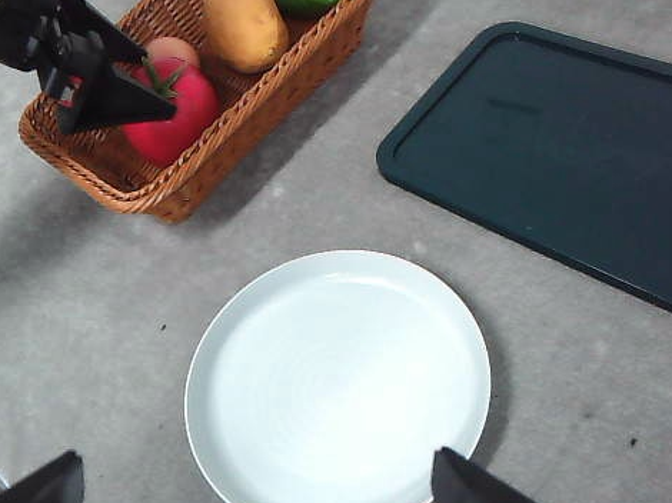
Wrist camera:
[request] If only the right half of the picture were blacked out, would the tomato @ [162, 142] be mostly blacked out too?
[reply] no
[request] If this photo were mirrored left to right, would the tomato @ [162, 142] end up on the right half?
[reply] yes
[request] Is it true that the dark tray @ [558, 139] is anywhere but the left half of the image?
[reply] yes
